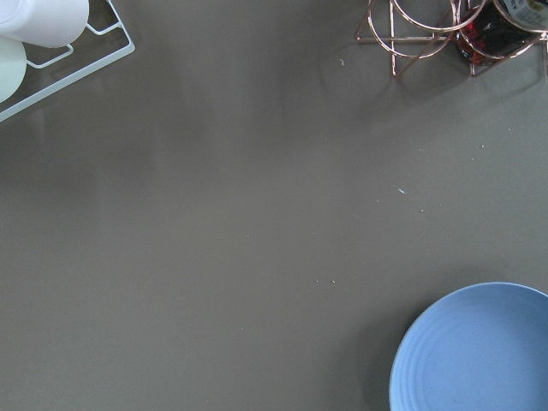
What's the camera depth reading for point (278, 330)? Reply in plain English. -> The photo places point (278, 330) at a depth of 426 millimetres.
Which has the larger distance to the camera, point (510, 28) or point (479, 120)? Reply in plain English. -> Looking at point (510, 28) and point (479, 120), the one further back is point (479, 120).
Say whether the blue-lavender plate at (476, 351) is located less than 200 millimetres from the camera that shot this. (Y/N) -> N
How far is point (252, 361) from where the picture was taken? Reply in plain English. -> The z-distance from the camera to point (252, 361) is 424 millimetres.
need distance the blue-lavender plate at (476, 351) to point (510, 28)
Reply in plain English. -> The estimated distance from point (510, 28) to the blue-lavender plate at (476, 351) is 327 millimetres.
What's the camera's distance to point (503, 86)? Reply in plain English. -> The photo places point (503, 86) at a depth of 443 millimetres.
